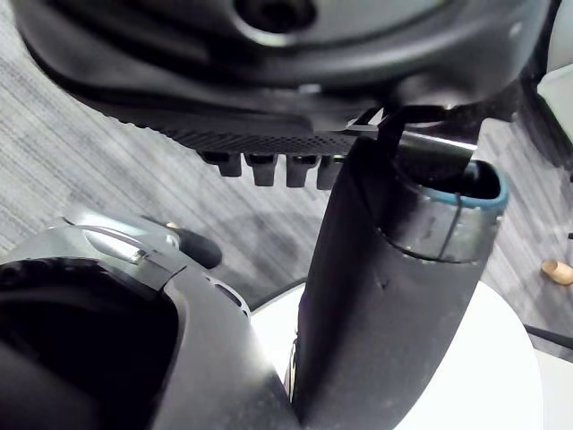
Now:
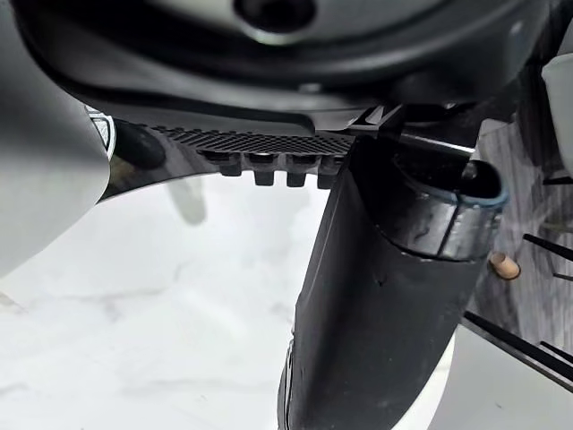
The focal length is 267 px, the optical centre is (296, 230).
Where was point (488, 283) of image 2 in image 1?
[547, 293]
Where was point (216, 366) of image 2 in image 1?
out of view
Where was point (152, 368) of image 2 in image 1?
out of view
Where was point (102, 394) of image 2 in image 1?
out of view
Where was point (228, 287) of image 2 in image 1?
hidden
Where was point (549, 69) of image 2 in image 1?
[543, 86]
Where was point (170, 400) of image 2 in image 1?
out of view
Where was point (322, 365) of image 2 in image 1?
on the gripper
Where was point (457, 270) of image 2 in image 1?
on the gripper
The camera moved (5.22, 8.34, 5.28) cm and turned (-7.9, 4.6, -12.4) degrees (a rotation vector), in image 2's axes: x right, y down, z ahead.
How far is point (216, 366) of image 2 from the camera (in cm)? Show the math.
Same point in image 1: out of view, so can't triangulate
Estimated depth ≈ 31.0 cm
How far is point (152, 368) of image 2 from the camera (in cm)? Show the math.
Same point in image 1: out of view, so can't triangulate
Estimated depth ≈ 28.0 cm
